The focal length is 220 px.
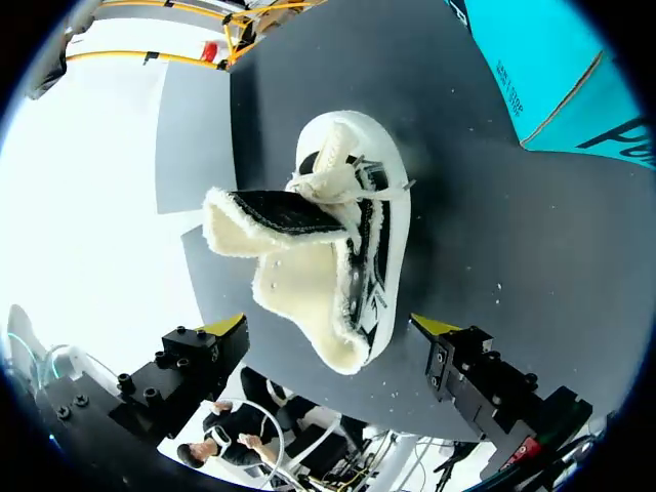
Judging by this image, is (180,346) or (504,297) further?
(504,297)

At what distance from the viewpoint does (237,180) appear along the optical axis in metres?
0.325

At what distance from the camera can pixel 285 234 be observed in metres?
0.091

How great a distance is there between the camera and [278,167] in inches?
10.50

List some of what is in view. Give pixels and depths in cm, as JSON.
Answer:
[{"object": "shoe", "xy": [350, 255], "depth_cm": 12.8}]

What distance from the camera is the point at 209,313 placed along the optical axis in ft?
1.729

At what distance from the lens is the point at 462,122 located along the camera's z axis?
5.44 inches

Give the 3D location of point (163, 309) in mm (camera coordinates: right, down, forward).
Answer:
(-1100, 444, 1094)

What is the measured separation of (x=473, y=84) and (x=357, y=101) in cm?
12.1

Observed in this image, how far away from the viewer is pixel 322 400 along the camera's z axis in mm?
317

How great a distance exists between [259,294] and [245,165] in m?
0.229

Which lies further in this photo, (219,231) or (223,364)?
(219,231)

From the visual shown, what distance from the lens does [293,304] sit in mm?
187

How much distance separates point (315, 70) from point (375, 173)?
7.14 inches

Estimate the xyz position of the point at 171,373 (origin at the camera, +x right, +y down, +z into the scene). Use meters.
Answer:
(-0.054, 0.046, 0.050)

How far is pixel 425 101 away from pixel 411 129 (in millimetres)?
33

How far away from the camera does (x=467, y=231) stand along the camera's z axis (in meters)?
0.156

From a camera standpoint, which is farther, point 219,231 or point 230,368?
point 219,231
